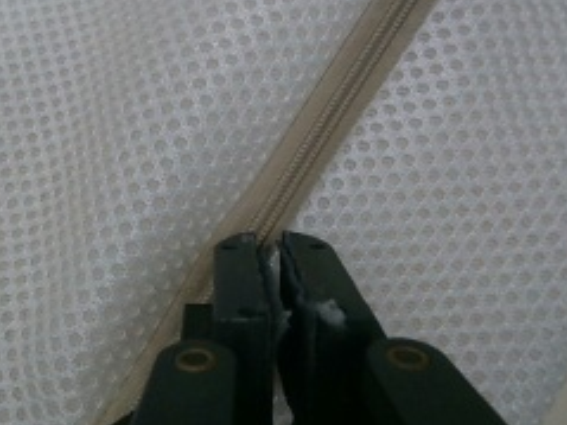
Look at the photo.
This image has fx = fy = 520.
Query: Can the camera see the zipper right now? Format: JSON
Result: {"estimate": true}
